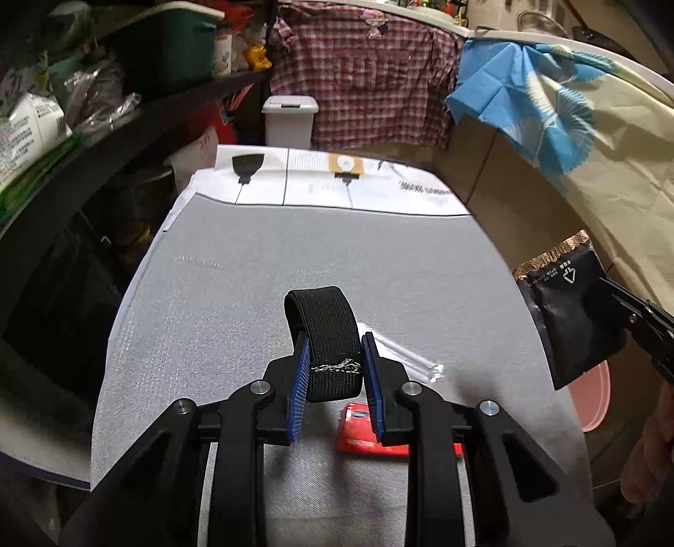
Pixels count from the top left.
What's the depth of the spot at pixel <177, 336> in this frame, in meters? The spot at pixel <177, 336> is at a depth of 0.180 m.
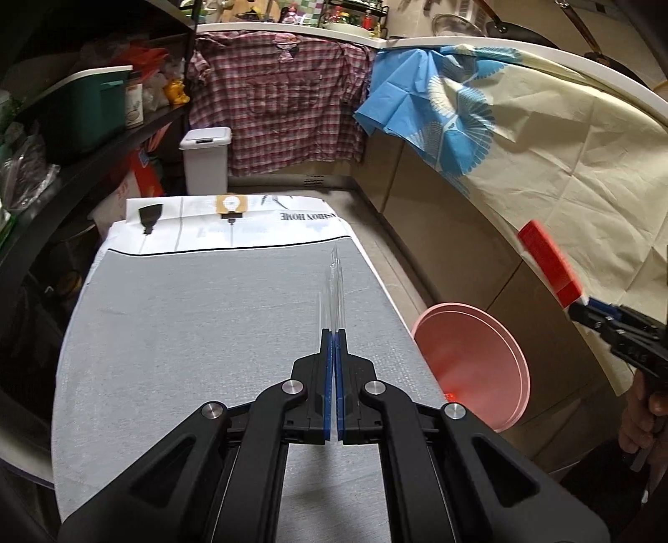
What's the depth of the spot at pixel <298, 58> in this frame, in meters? The spot at pixel <298, 58> is at a depth of 0.777 m.
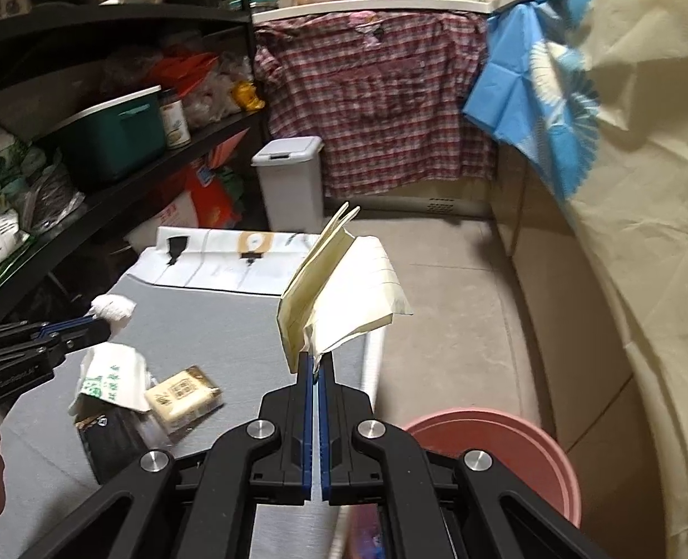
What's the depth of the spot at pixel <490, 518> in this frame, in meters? The spot at pixel <490, 518> is at a depth of 0.049 m.
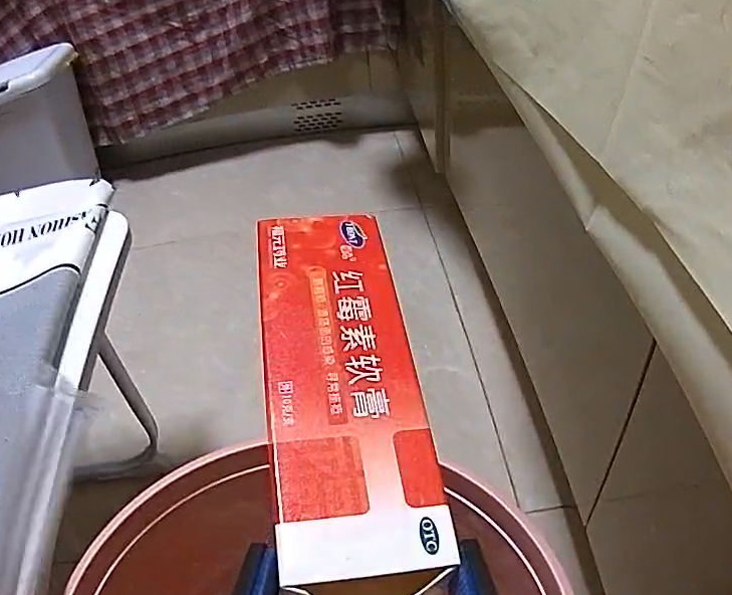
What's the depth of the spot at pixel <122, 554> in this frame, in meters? The spot at pixel <122, 554> is at a depth of 0.280 m.
